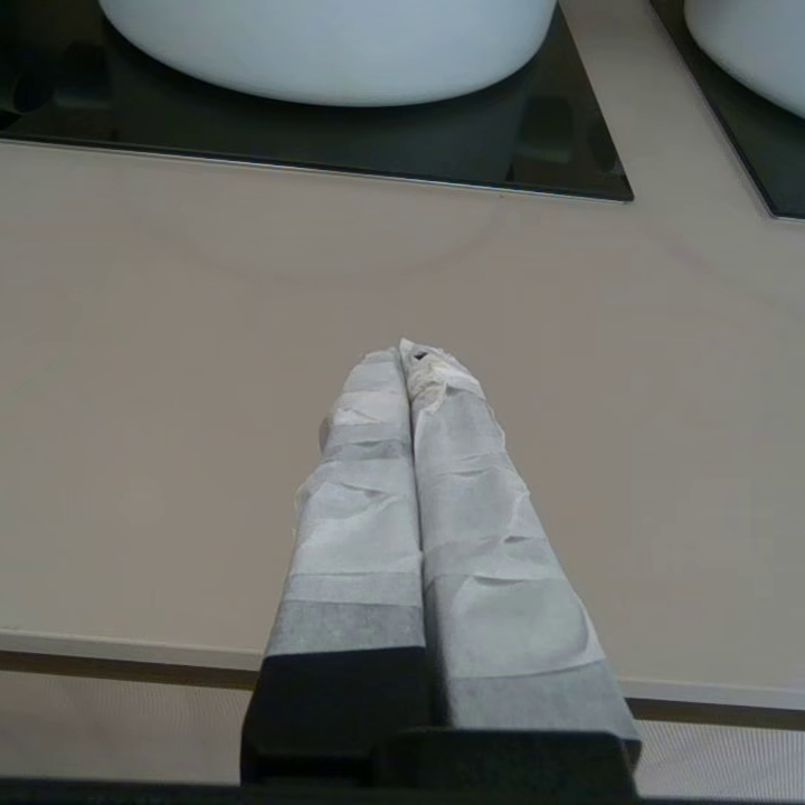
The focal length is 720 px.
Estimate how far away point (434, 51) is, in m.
0.427
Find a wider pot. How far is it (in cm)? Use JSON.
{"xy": [328, 49], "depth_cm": 41.3}
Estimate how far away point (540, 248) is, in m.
0.380
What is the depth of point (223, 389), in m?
0.305
